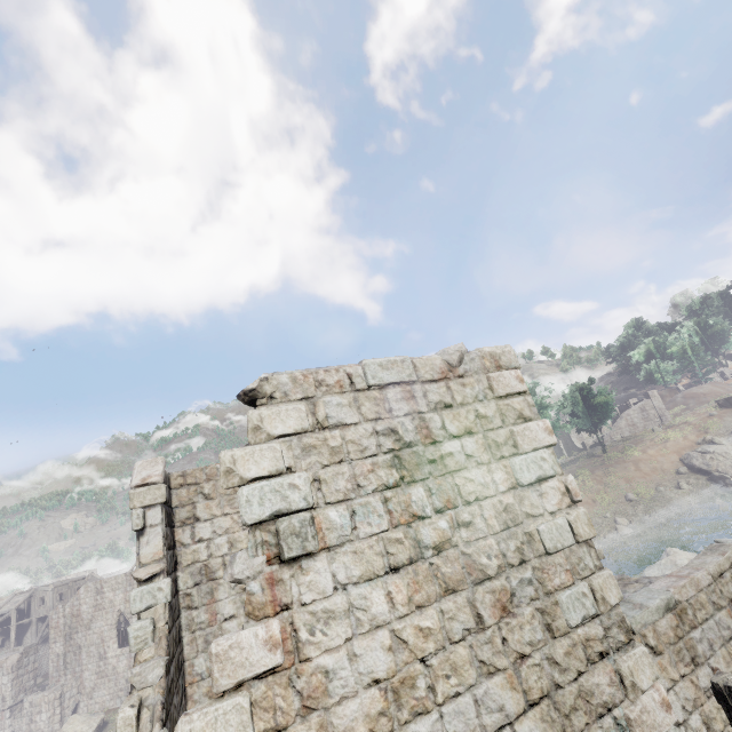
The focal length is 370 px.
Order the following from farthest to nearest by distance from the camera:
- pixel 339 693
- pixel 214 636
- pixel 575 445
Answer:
pixel 575 445 → pixel 214 636 → pixel 339 693

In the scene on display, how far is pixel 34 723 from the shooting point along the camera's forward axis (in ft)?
90.6

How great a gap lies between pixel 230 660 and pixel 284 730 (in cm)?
75

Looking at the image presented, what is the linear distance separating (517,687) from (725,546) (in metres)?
6.84

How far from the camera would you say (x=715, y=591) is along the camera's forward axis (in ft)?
22.5

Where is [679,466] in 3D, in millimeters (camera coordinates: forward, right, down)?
(39000, 33455, 10664)

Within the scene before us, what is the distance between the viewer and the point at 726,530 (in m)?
28.4

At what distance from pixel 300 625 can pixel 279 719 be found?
68 centimetres

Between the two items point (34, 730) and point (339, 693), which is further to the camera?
point (34, 730)

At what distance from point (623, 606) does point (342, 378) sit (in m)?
6.45

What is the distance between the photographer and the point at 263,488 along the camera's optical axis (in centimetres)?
378

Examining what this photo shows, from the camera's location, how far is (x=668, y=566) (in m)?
23.1

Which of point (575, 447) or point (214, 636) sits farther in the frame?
point (575, 447)

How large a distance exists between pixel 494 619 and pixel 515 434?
228cm

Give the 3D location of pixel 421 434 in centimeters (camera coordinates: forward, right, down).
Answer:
(477, 72, 89)

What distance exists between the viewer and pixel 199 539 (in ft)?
26.7

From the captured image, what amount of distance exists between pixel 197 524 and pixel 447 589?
637cm

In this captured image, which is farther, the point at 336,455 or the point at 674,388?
the point at 674,388

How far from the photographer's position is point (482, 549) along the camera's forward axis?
4414 mm

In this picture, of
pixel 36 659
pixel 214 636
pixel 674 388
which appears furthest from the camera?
pixel 674 388

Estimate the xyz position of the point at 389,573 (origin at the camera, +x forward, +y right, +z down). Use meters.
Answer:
(3.94, 0.25, 2.24)

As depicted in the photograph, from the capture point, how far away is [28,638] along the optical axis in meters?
41.7

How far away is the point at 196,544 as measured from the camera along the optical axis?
318 inches
